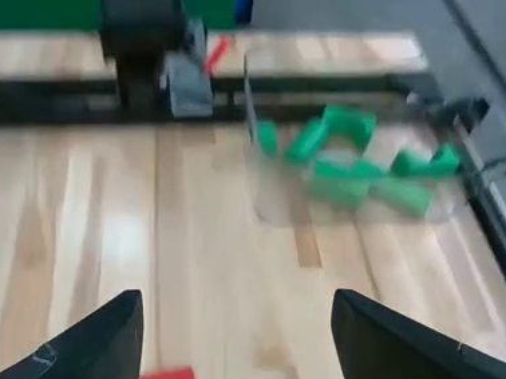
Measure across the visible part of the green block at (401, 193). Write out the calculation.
True size: about 6.3 cm
Edge pixels: (376, 182), (428, 205)
Size in pixels = sqrt((428 - 376)^2 + (205 - 182)^2) = 57 px
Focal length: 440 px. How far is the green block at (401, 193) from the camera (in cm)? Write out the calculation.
Distance from the camera = focal length * true size / size in pixels = 440 * 6.3 / 57 = 48.6 cm
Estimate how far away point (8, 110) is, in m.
0.503
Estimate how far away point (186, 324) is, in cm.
39.7
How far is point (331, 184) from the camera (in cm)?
48.1
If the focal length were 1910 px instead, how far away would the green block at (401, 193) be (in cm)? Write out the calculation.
Distance from the camera = focal length * true size / size in pixels = 1910 * 6.3 / 57 = 211.1 cm
